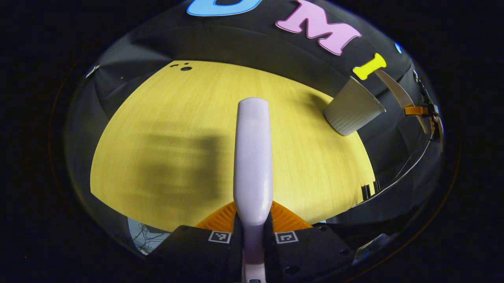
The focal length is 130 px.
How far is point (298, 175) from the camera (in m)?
0.298
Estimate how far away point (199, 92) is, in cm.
36.8
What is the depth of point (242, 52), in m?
0.477
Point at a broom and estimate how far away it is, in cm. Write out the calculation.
Position in the image: (253, 157)
Opposite edges: (233, 190), (273, 190)
Apparent size = 273 − 233 = 40 px
Physical size ≈ 3.6 cm
Distance from the camera = focal length × physical size ÷ apparent size = 130 × 3.6 ÷ 40 = 11.7 cm
